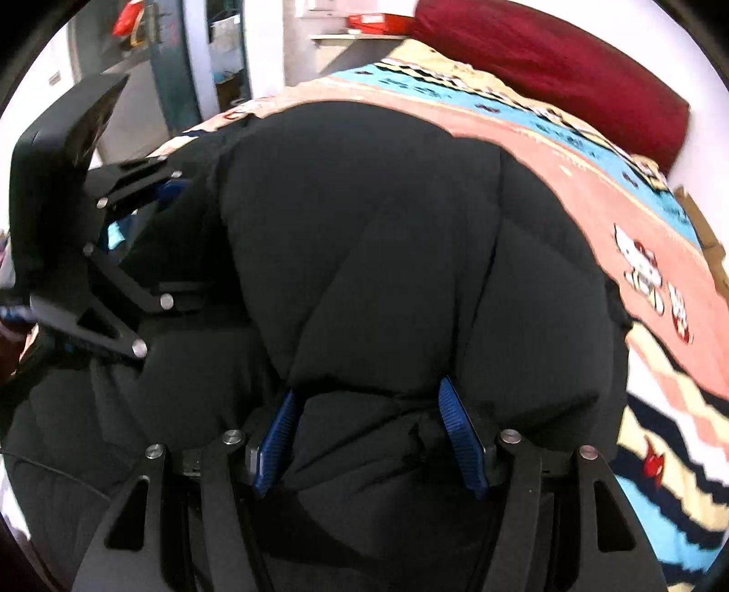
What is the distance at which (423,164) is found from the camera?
11.2 centimetres

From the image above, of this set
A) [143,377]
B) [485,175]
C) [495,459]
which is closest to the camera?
[495,459]

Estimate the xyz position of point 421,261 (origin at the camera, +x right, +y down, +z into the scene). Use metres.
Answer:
(0.019, -0.019, 0.105)

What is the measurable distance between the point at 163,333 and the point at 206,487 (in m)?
0.083

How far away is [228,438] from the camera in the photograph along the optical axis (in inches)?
2.73

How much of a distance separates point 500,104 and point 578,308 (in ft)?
3.336

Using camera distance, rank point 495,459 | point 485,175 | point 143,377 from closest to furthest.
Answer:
point 495,459
point 143,377
point 485,175

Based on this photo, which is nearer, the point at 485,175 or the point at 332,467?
the point at 332,467

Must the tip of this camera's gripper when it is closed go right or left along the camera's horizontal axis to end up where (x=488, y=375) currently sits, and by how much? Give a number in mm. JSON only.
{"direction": "right", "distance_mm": 43}

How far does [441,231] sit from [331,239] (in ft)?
0.144

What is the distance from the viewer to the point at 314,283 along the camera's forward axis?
11.1 centimetres

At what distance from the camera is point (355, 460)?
8.5 cm

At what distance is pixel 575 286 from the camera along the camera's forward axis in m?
0.098

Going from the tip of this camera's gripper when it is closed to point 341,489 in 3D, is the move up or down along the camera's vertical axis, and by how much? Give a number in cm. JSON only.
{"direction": "down", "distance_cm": 2.2}

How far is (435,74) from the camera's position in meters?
0.852

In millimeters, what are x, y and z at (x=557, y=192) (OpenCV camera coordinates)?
(353, -225, 416)

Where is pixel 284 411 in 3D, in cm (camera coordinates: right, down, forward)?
(-2.9, 3.4, 8.8)

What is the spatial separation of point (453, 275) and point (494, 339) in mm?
29

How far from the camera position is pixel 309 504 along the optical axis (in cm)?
7.4

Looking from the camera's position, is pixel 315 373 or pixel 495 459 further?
pixel 315 373

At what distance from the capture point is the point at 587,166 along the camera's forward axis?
1.758 feet

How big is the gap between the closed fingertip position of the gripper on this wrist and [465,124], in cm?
67.9

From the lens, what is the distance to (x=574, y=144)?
613mm

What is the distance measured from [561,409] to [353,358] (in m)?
0.084

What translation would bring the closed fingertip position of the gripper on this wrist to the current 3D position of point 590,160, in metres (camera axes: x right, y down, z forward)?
(0.663, -0.491, 0.437)

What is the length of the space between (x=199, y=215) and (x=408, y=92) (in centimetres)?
88.5
